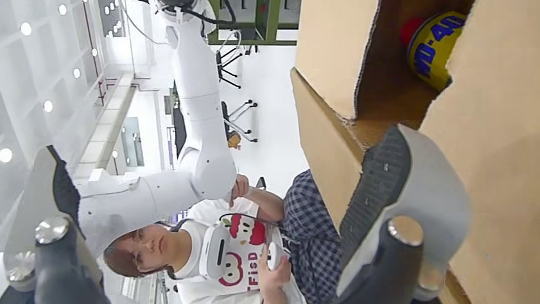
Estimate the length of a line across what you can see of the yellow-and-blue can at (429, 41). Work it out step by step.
Actual span ≈ 5.7 cm
Edge pixels: (420, 79), (436, 14)
Apparent span = √((436 − 420)² + (79 − 14)²) = 67 px
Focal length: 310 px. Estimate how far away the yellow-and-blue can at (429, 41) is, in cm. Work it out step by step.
Distance from the camera = focal length × actual span ÷ apparent span = 310 × 5.7 ÷ 67 = 26.4 cm
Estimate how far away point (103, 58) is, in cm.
647.3
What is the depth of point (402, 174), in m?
0.080
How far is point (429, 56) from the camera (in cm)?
25.1
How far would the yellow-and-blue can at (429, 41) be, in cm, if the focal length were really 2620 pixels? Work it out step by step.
Distance from the camera = focal length × actual span ÷ apparent span = 2620 × 5.7 ÷ 67 = 222.9 cm
